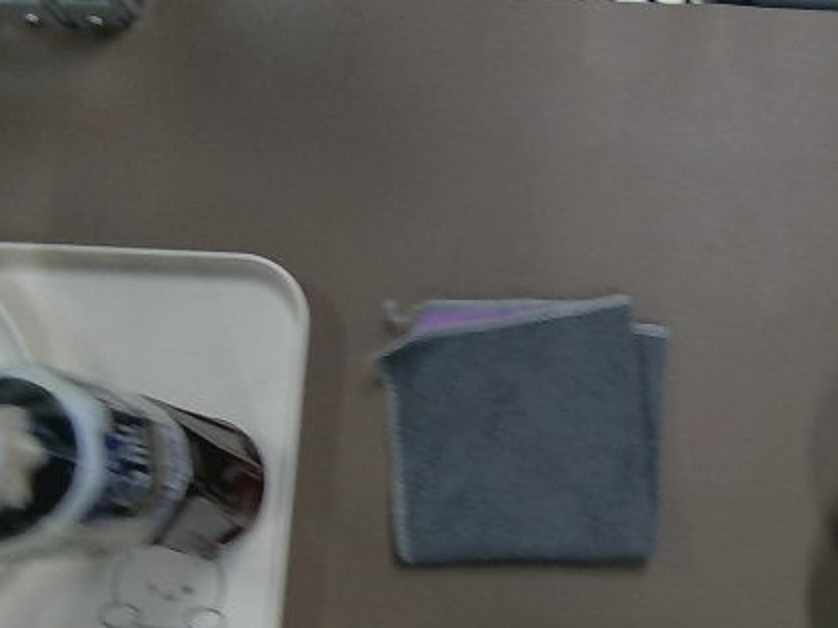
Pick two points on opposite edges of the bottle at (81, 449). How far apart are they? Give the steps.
Actual size ≈ 5.5 cm
Edge pixels: (81, 381), (81, 551)
Size in the image = 551 - 381 = 170 px
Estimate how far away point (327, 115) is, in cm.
46.8
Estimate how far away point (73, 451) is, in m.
0.280
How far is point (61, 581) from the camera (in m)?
0.442
